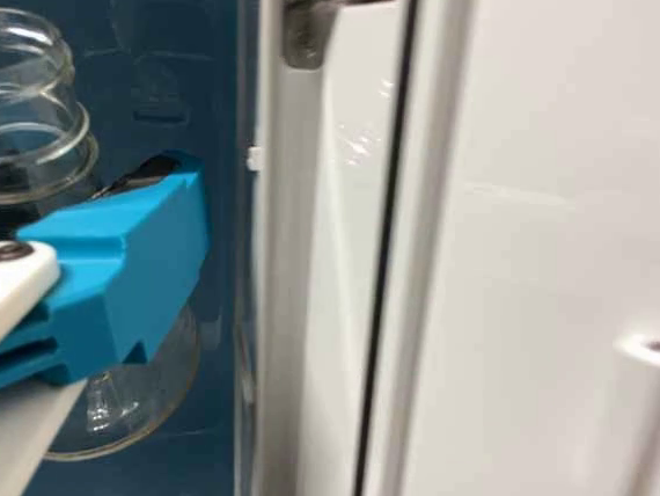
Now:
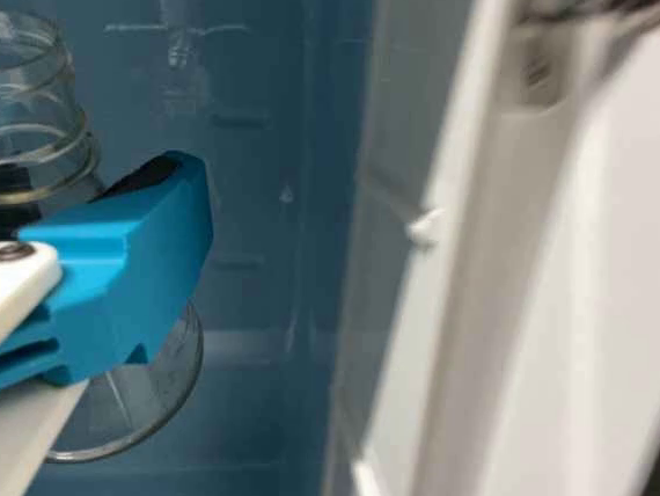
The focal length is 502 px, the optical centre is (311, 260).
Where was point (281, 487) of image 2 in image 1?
[218, 448]
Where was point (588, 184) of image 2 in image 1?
[336, 114]
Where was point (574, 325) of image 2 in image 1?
[339, 213]
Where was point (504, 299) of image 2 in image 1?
[306, 206]
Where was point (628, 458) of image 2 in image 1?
[369, 295]
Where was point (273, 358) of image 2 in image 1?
[206, 331]
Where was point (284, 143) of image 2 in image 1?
[203, 133]
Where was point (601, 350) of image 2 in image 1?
[351, 226]
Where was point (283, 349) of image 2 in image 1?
[214, 322]
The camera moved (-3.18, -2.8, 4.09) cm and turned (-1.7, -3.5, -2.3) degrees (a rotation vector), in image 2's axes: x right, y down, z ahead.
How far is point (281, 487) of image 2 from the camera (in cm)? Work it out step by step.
In image 1: (218, 448)
Lens distortion: small
Corrected for the turn = (218, 448) rotated by (1.7, 3.5, 2.3) degrees = (243, 426)
Shift in y = 426 − 487 = -61 px
Pixels from centre = 426 − 260 = 166 px
Depth = (focal length × move down − pixels from centre × move ahead) ÷ shift = (502 × (-2.8) − 166 × 4.09) ÷ (-61) = (-1405.6 − 678.94) ÷ (-61) = -2084.54 ÷ (-61) = 34.2 cm
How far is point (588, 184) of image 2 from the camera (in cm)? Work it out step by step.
In image 1: (336, 114)
Lens distortion: small
Corrected for the turn = (336, 114) rotated by (1.7, 3.5, 2.3) degrees = (373, 99)
Shift in x = 373 − 588 = -215 px
Pixels from centre = 373 − 311 = 62 px
Depth = (focal length × move right − pixels from centre × move ahead) ÷ shift = (502 × (-3.18) − 62 × 4.09) ÷ (-215) = (-1596.36 − 253.58) ÷ (-215) = -1849.94 ÷ (-215) = 8.6 cm
